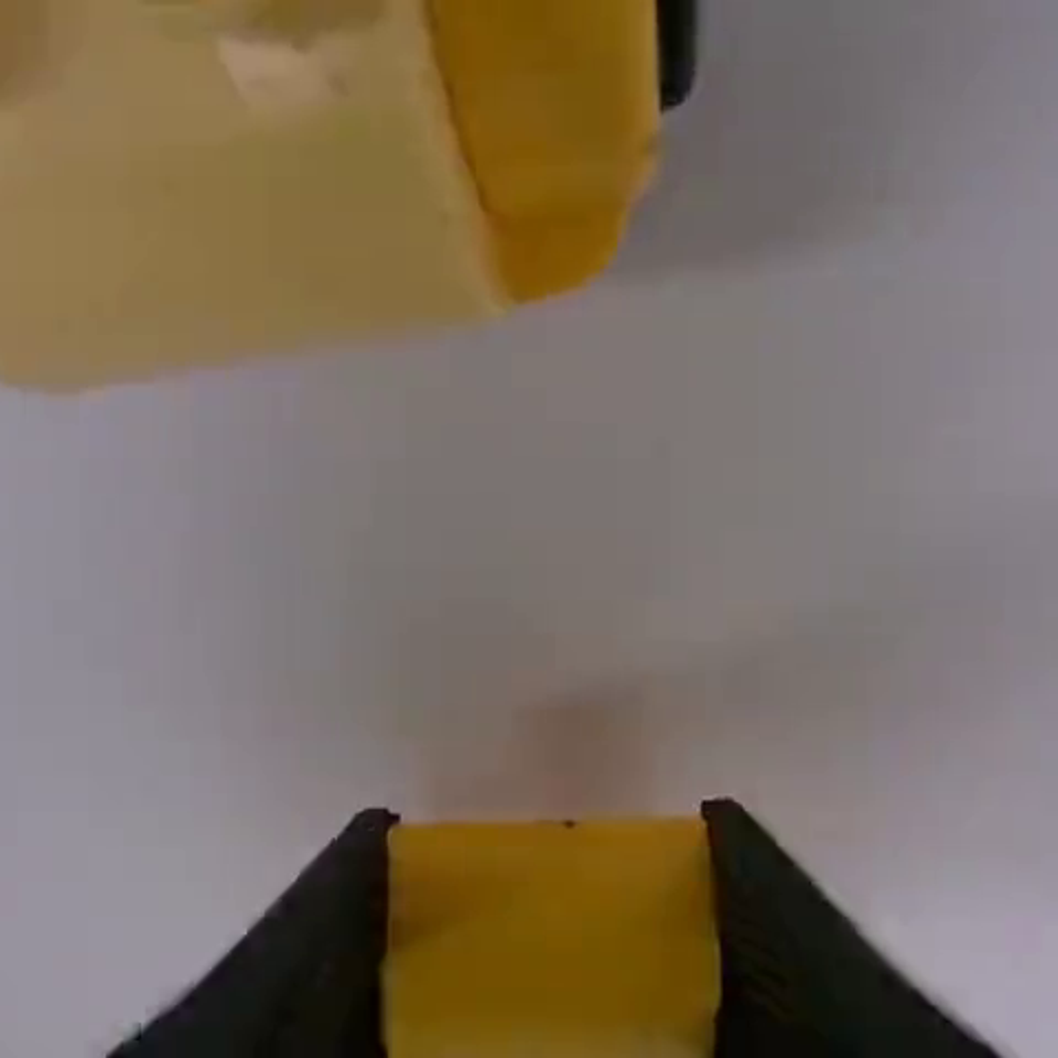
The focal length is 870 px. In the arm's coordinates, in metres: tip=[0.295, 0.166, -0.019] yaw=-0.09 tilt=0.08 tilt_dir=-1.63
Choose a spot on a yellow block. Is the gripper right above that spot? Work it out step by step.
Yellow block: pixel (552, 970)
Spot straight below the gripper: (555, 856)
Gap right in the image ≈ -0.001 m
Gap up in the image ≈ 0.006 m (as if seen from straight overhead; perspective puts the point's pixel below the landing spot)
Image right, in the arm's axes = (cos(yaw), sin(yaw)) = (cos(-0.09), sin(-0.09)) = (0.996, -0.090)
Image up, in the arm's axes = (-sin(yaw), cos(yaw)) = (0.090, 0.996)
Move = gap right × image right + gap up × image up = -0.001 × (0.996, -0.090) + 0.006 × (0.090, 0.996) = (0.000, 0.006) m
New position = tip + move = (0.295, 0.166) + (0.000, 0.006) = (0.295, 0.172) m
Length of the move = √(0.000² + 0.006²) = 0.006 m
Lined up (within 0.02 m)? 0.006 < 0.02, so yes
